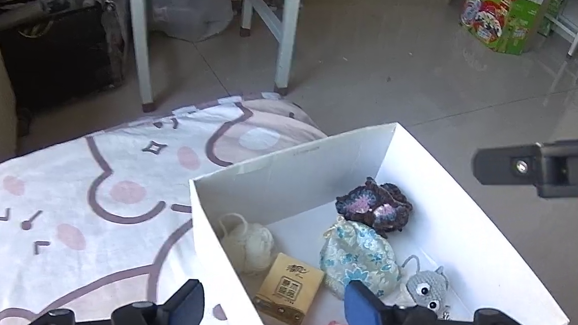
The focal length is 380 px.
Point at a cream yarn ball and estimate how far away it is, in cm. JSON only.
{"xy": [251, 239], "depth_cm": 39.0}
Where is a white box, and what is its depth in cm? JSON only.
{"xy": [225, 261], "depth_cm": 29.3}
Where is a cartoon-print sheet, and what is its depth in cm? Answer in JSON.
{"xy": [47, 215], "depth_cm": 43.3}
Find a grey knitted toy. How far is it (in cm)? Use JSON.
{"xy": [427, 285], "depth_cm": 36.7}
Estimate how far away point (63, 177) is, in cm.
47.3
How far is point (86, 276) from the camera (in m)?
0.388
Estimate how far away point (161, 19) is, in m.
1.039
